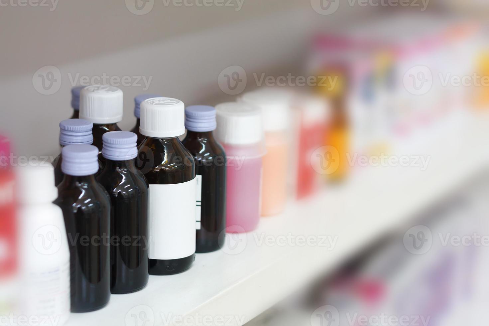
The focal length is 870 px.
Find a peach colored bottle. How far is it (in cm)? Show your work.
Location: (273, 146)
Edges: (271, 88), (276, 214)
Apparent size = √((276 - 271)² + (214 - 88)²) = 126 px
Physical size ≈ 10.8 cm
Depth = focal length × physical size / apparent size = 870 × 10.8 / 126 = 74.6 cm
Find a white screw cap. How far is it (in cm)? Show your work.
Location: (238, 124)
Edges: (216, 114), (263, 134)
Apparent size = √((263 - 216)² + (134 - 114)²) = 51 px
Physical size ≈ 4.1 cm
Depth = focal length × physical size / apparent size = 870 × 4.1 / 51 = 69.9 cm
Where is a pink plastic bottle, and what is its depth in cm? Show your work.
Location: (241, 163)
Edges: (238, 103), (245, 231)
Apparent size = √((245 - 238)² + (231 - 103)²) = 128 px
Physical size ≈ 10.4 cm
Depth = focal length × physical size / apparent size = 870 × 10.4 / 128 = 70.7 cm
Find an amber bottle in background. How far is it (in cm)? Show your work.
Location: (206, 177)
Edges: (201, 105), (214, 250)
Apparent size = √((214 - 201)² + (250 - 105)²) = 146 px
Physical size ≈ 11.1 cm
Depth = focal length × physical size / apparent size = 870 × 11.1 / 146 = 66.1 cm
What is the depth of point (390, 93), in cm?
88.3
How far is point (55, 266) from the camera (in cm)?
54.9
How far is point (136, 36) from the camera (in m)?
0.770
